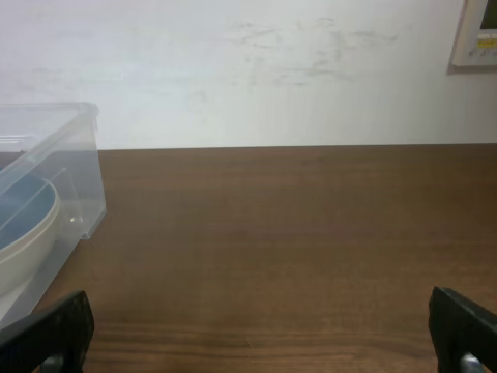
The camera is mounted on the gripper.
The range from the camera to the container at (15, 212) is 10.5 inches.
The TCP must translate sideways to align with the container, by 7.5 inches left.
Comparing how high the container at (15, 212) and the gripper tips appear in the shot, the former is higher.
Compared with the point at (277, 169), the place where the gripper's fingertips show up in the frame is lower.
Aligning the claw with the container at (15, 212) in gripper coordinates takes 7.5 inches left and 2.3 inches down.
